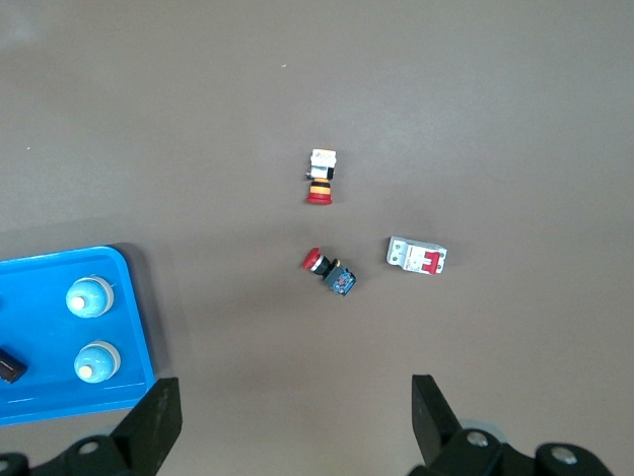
What's the distance from my viewpoint to pixel (x=71, y=146)? Report lengths in cm.
59.1cm
Are the camera and pixel (x=475, y=130) separated by more than 94cm? True or false?
False
Pixel (x=111, y=465) or pixel (x=269, y=398): which one is farther away from the camera?
Pixel (x=269, y=398)
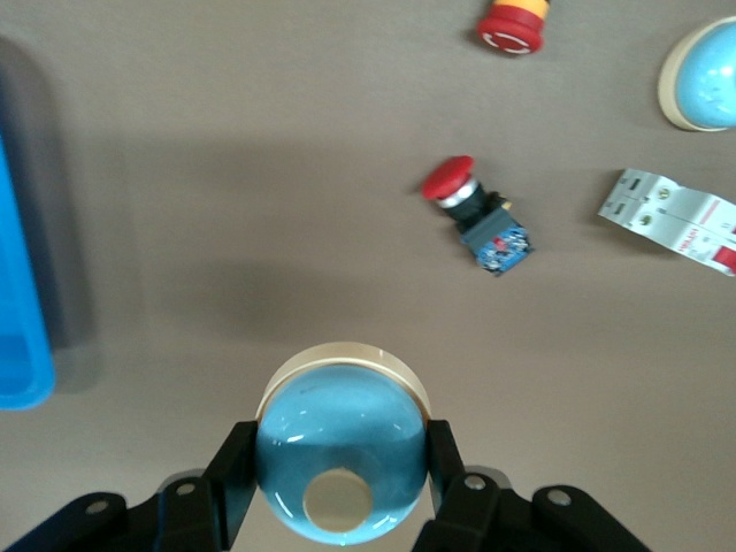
What's the distance from my viewpoint to pixel (x=63, y=243)? Report lengths in cm.
31.8cm
Are the camera and pixel (x=346, y=458) separated by more than 6cm? True or false?
True
Pixel (x=246, y=290) or pixel (x=265, y=449): which one is farther away from the camera?
Pixel (x=246, y=290)
